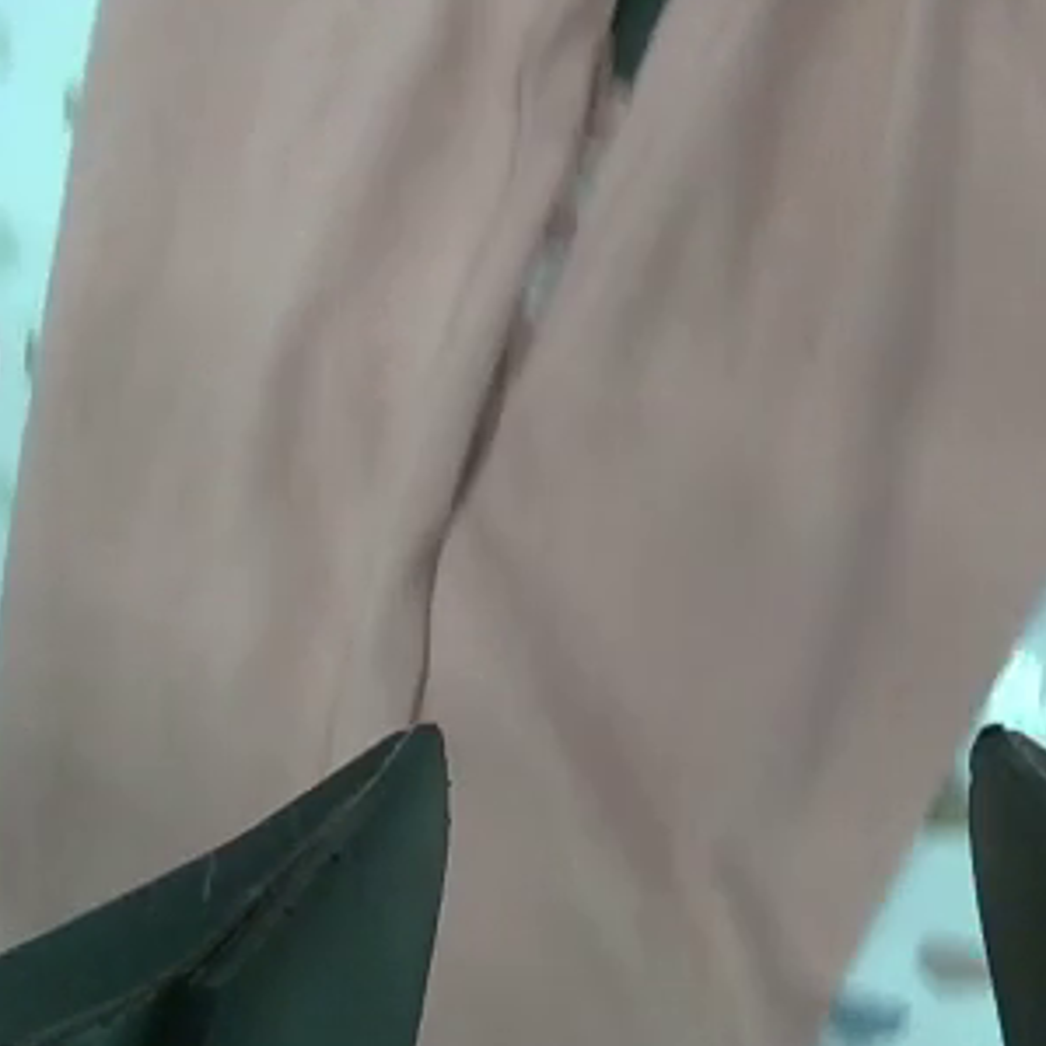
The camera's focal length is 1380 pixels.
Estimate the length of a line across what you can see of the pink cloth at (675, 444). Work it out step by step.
Physical span ~ 23.1 cm
Endpoints: (73, 168), (1033, 609)
Span in pixels = sqrt((1033 - 73)**2 + (609 - 168)**2) = 1056 px
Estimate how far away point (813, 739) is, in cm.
29.3
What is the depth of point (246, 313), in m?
0.303
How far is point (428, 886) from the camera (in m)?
0.139
